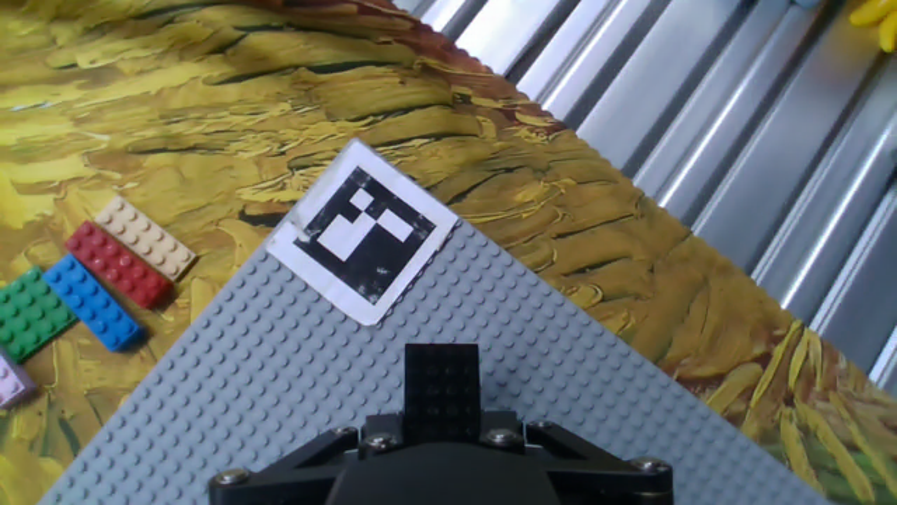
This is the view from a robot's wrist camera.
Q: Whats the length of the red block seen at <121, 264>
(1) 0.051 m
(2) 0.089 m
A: 1
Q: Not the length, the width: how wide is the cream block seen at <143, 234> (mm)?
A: 17 mm
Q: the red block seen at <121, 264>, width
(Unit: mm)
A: 16 mm
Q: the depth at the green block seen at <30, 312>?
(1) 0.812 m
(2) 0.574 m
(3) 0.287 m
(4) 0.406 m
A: 3
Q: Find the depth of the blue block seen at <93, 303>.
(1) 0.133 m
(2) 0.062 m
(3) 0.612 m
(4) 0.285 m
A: 4
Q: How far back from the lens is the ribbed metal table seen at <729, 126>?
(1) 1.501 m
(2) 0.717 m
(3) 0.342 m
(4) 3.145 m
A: 3
